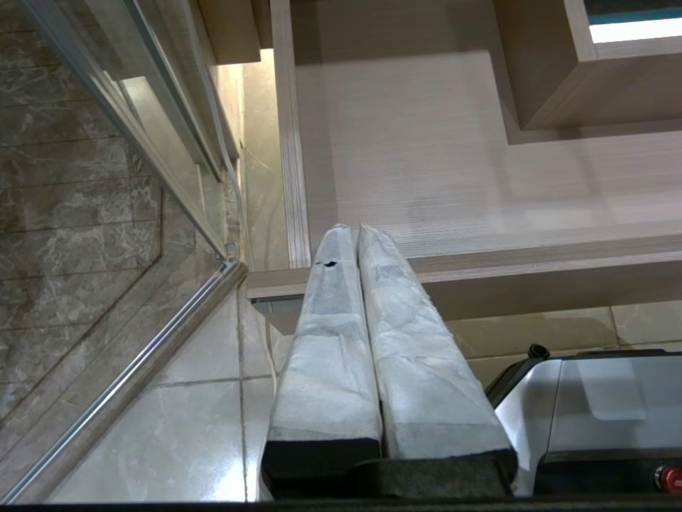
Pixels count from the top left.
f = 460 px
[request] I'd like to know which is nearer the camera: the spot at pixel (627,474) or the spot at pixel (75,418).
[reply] The spot at pixel (627,474)
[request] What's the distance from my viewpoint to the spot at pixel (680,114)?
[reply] About 0.544 m
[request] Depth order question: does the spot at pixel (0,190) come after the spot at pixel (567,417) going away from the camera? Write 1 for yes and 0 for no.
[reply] 1
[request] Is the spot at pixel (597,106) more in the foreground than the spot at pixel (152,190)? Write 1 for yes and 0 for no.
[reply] 1
